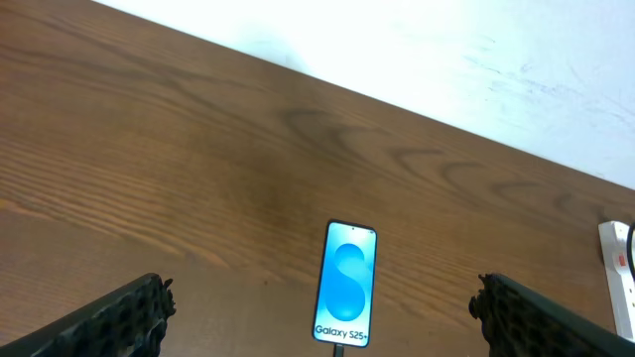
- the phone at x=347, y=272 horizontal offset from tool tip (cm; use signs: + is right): 4
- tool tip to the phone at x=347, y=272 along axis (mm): 272
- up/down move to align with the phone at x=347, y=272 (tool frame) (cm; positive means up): -24
